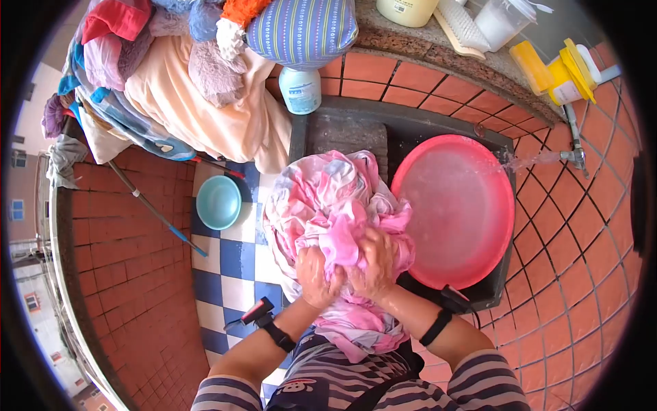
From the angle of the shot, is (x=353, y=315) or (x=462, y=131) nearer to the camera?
(x=353, y=315)

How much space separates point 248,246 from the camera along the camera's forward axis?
117.7cm

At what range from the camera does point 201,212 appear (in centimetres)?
109.9

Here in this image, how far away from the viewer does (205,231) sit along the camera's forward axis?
49.44 inches

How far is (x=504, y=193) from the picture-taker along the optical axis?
1.566ft

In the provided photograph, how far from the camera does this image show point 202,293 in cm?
112.7

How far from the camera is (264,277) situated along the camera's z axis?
1.202 metres

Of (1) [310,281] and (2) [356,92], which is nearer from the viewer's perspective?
(1) [310,281]

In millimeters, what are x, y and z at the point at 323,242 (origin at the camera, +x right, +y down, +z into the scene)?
(-5, 61, 342)

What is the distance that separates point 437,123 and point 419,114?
2.23 inches

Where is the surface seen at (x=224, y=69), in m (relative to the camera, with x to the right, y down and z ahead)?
(-0.159, -0.210, 0.248)

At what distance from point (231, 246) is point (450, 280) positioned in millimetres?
1190

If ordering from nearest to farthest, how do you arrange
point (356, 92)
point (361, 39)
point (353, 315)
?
point (361, 39) < point (353, 315) < point (356, 92)

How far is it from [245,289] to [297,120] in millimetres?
1700

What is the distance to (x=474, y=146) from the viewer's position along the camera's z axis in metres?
0.486

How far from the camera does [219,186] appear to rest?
3.719ft

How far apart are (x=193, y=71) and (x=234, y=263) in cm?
118.3

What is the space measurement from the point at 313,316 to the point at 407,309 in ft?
0.573

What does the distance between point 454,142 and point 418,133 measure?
0.117 m

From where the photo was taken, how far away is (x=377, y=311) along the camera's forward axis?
0.374 metres

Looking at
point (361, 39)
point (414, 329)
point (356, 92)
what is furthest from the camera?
point (356, 92)

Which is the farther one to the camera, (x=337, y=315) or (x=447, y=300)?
(x=337, y=315)

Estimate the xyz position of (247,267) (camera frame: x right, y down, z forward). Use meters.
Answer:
(-0.496, 0.394, 1.217)
